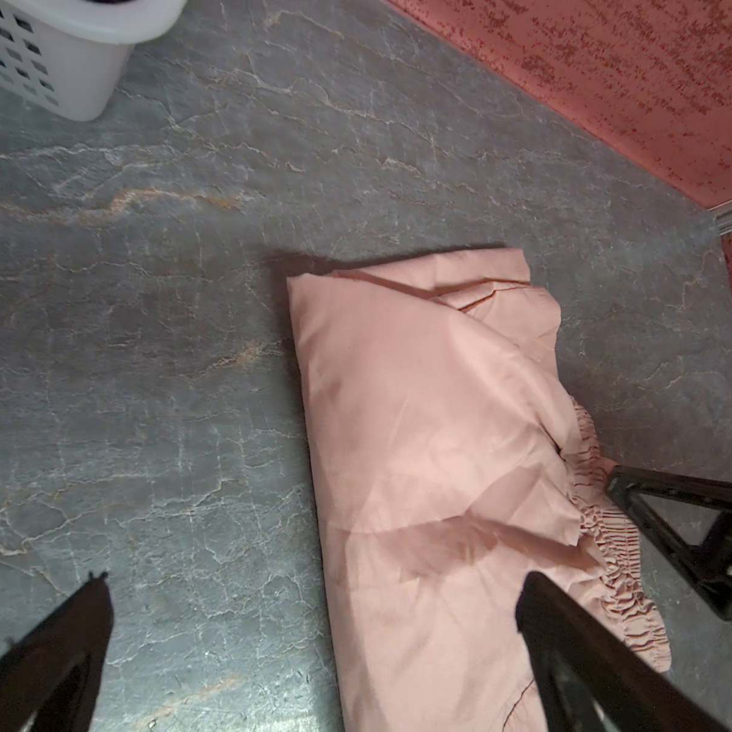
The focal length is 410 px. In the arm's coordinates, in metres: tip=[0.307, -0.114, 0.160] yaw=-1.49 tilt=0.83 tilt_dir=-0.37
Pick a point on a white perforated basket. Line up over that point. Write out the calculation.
White perforated basket: pixel (38, 56)
Spot straight below the gripper: (190, 533)
Error right in the picture ≈ -0.093 m
Error up in the picture ≈ 0.200 m
Picture right, in the arm's axes = (cos(yaw), sin(yaw)) = (cos(-1.49), sin(-1.49)) = (0.081, -0.997)
Picture up, in the arm's axes = (-sin(yaw), cos(yaw)) = (0.997, 0.081)
Move = error right · picture right + error up · picture up = -0.093 · (0.081, -0.997) + 0.200 · (0.997, 0.081) = (0.192, 0.109) m
Goal = tip + move = (0.307, -0.114) + (0.192, 0.109) = (0.499, -0.005) m
Distance to move = √(0.192² + 0.109²) = 0.221 m
Lined up before moving (within 0.02 m)? 0.221 ≥ 0.02, so no
